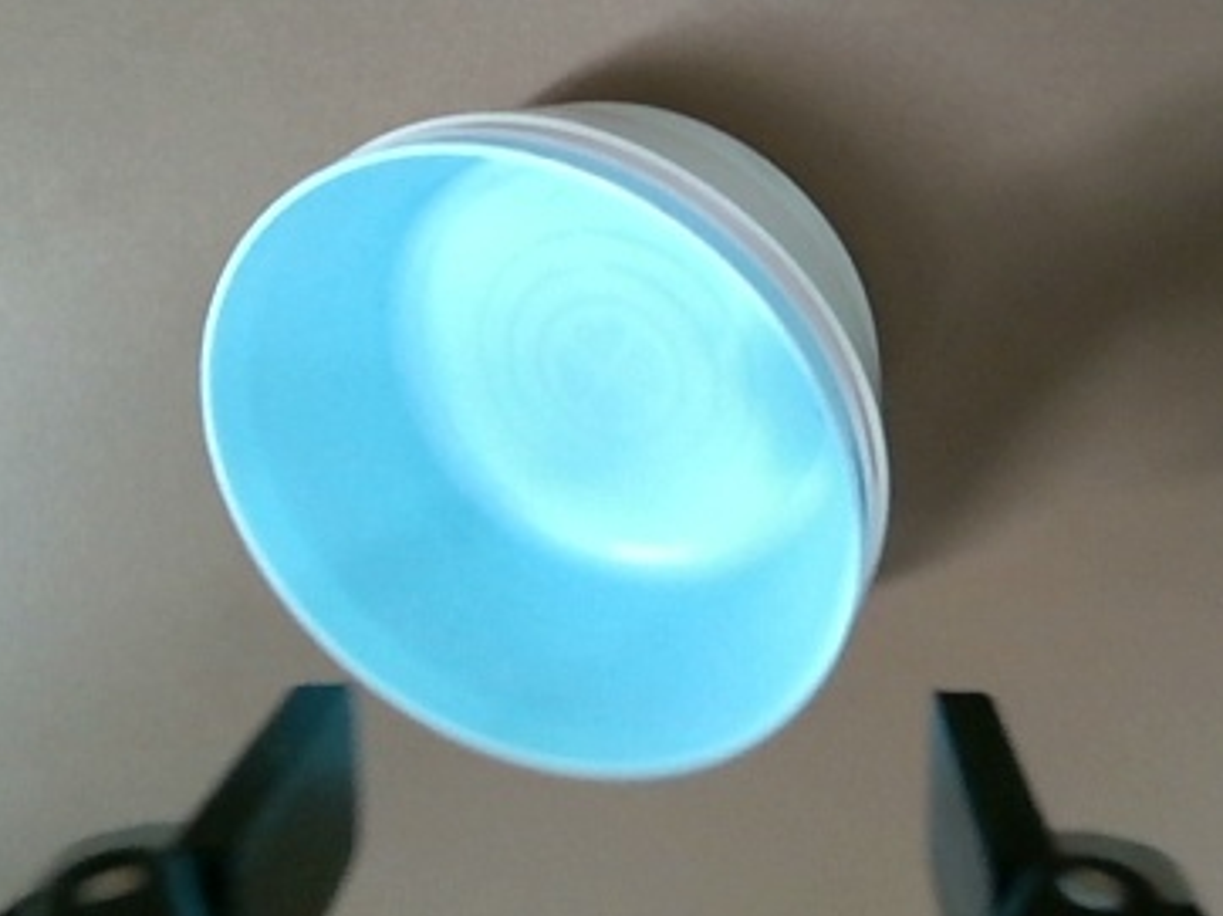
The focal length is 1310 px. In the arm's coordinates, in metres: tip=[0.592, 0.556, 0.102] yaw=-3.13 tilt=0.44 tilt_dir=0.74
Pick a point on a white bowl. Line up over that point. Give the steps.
White bowl: pixel (819, 339)
Spot straight below the gripper: (836, 409)
Error right in the picture ≈ 0.005 m
Error up in the picture ≈ 0.031 m
Picture right, in the arm's axes = (cos(yaw), sin(yaw)) = (cos(-3.13), sin(-3.13)) = (-1.000, -0.012)
Picture up, in the arm's axes = (-sin(yaw), cos(yaw)) = (0.012, -1.000)
Move = error right · picture right + error up · picture up = 0.005 · (-1.000, -0.012) + 0.031 · (0.012, -1.000) = (-0.005, -0.031) m
Goal = tip + move = (0.592, 0.556) + (-0.005, -0.031) = (0.587, 0.525) m
Distance to move = √((-0.005)² + (-0.031)²) = 0.031 m
Lined up to begin with (within 0.02 m)? 0.031 ≥ 0.02, so no
